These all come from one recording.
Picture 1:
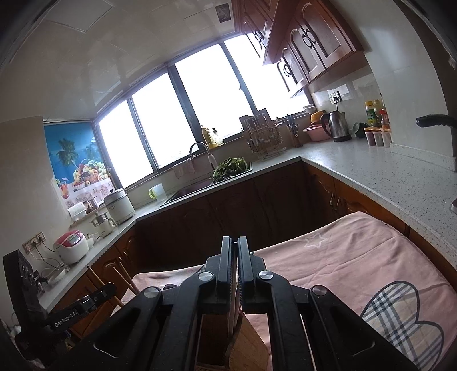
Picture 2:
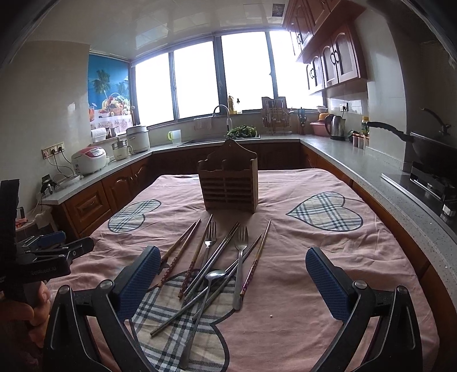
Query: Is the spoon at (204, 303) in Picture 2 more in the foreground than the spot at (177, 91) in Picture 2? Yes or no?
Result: yes
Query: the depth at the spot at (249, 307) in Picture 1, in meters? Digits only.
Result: 0.06
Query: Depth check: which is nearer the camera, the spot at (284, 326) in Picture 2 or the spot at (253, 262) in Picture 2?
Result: spot at (284, 326) in Picture 2
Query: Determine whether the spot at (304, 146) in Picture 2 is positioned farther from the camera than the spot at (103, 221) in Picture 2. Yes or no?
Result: yes
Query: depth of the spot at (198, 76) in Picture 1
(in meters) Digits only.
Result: 1.63
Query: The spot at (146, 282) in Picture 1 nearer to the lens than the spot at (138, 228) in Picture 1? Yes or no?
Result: yes
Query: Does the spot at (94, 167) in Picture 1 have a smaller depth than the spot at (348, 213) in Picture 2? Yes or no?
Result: no
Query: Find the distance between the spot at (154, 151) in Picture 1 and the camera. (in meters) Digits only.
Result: 1.96
